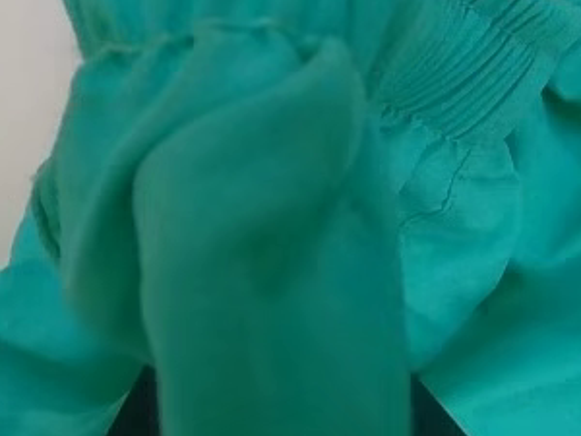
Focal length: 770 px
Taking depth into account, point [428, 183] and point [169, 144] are 5 cm apart.
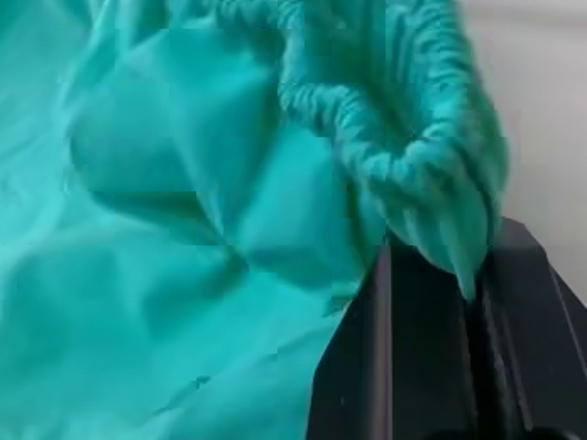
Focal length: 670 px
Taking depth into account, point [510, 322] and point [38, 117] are 18 cm apart.
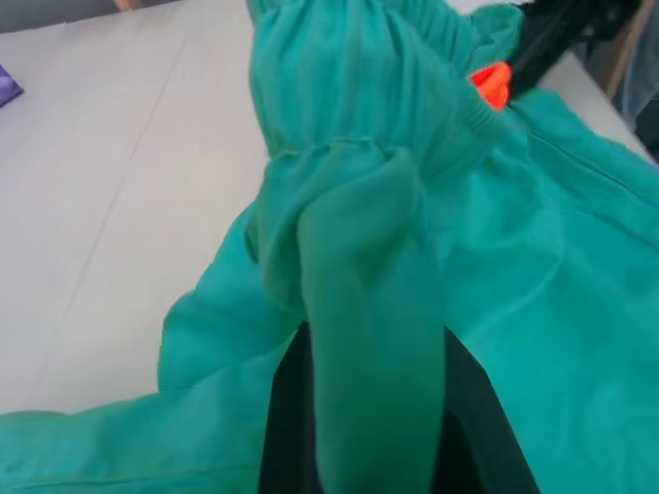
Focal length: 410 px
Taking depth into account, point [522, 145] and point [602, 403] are 13 cm apart.
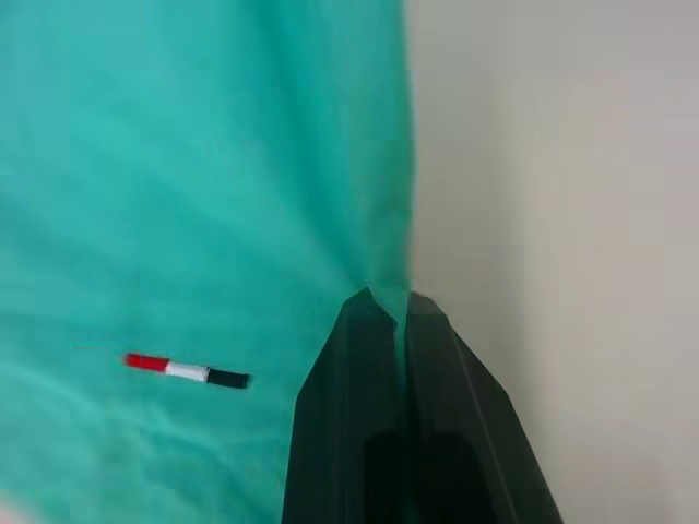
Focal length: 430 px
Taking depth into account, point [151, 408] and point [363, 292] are 8 cm apart.
